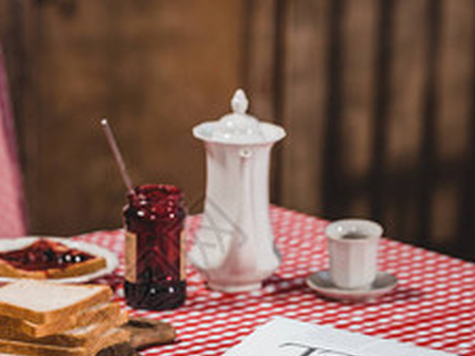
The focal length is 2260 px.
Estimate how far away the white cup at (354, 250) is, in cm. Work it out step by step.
Edge pixels: (354, 219), (354, 290)
True span: about 7.8 cm
Span in the image = 290 - 219 = 71 px
Distance = focal length * true span / span in the image = 2260 * 7.8 / 71 = 248.3 cm
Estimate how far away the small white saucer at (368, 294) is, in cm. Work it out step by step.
Edge pixels: (305, 281), (398, 283)
True span: about 10.2 cm
Span in the image = sqrt((398 - 305)^2 + (283 - 281)^2) = 93 px
Distance = focal length * true span / span in the image = 2260 * 10.2 / 93 = 247.9 cm
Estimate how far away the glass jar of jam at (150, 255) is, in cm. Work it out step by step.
Edge pixels: (155, 184), (154, 311)
True span: about 13.6 cm
Span in the image = sqrt((155 - 154)^2 + (311 - 184)^2) = 127 px
Distance = focal length * true span / span in the image = 2260 * 13.6 / 127 = 242.0 cm
